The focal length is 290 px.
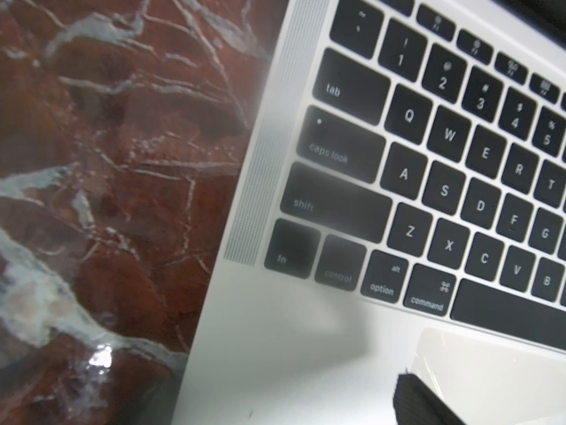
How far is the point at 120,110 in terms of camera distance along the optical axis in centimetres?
9.1

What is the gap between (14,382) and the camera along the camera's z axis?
87 millimetres

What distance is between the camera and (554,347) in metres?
0.130

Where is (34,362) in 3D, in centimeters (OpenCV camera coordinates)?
(-7.8, 4.4, 8.8)

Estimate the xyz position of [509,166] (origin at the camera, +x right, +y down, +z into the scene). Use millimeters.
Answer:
(93, -17, 118)

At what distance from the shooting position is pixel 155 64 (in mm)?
93

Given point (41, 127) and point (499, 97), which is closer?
point (41, 127)

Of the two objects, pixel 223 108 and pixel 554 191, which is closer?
pixel 223 108

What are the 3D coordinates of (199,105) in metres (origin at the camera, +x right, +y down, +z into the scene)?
(-0.028, -0.033, 0.096)

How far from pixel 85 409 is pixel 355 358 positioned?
9.4cm

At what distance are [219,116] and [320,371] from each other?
0.092m

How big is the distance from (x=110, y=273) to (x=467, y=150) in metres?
0.136

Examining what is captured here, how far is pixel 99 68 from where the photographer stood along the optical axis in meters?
0.089

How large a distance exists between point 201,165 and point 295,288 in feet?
0.166

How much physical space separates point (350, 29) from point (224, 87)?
0.046m

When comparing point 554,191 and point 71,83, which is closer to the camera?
point 71,83

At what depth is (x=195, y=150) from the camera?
0.096 m

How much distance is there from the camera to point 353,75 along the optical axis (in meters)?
0.100

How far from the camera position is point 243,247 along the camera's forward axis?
94mm

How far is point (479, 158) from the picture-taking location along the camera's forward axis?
114mm

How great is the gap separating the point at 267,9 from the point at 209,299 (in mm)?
93
